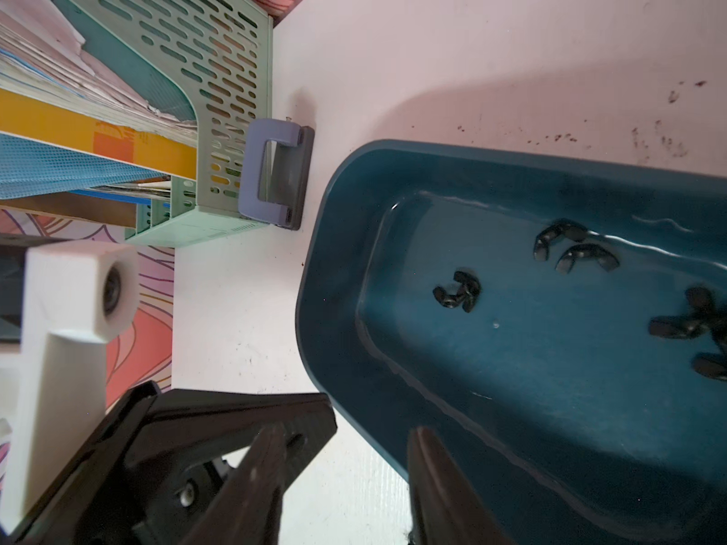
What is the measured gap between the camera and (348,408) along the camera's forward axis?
0.20 metres

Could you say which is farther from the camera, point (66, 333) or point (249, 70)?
point (249, 70)

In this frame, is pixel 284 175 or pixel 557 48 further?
pixel 284 175

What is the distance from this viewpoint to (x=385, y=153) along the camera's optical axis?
20.1 centimetres

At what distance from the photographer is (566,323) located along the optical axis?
18.3cm

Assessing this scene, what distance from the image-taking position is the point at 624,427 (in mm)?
165

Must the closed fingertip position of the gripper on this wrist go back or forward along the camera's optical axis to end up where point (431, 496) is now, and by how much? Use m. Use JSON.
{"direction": "back", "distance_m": 0.031}

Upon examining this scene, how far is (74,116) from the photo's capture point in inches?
10.43

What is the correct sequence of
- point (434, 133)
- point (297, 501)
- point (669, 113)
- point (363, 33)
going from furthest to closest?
point (297, 501) > point (363, 33) > point (434, 133) > point (669, 113)

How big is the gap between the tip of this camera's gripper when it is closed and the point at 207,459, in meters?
0.07

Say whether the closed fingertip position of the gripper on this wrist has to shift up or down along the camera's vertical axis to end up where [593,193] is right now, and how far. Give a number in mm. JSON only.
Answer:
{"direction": "up", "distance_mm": 84}

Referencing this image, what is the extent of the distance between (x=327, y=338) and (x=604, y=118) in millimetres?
229

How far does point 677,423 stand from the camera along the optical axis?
15.3cm

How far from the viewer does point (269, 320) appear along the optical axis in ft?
1.27

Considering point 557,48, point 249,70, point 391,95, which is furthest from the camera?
point 249,70

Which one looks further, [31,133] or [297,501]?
[297,501]

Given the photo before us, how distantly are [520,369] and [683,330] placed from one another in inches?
3.04

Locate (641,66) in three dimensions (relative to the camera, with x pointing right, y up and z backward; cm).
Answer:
(14.9, 10.3, -17.0)

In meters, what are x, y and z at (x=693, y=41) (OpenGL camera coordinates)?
(0.163, 0.107, -0.158)

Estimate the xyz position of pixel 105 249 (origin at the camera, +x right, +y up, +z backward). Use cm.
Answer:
(-9.6, 0.8, -10.9)

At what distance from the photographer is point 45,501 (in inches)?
3.86

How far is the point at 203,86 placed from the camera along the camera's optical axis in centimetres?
33.4

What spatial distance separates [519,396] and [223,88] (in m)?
0.41

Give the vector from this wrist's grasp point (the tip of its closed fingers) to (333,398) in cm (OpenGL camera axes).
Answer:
(-1.8, -3.0, -11.3)

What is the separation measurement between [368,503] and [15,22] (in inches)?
18.26

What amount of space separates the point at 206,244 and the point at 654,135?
1.810 ft

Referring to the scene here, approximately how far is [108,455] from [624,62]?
0.30 metres
